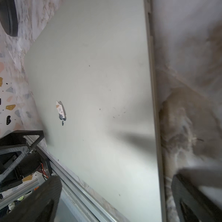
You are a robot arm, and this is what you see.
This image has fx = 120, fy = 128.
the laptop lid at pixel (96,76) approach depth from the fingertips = 6.1 cm
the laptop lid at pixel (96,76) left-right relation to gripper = Left
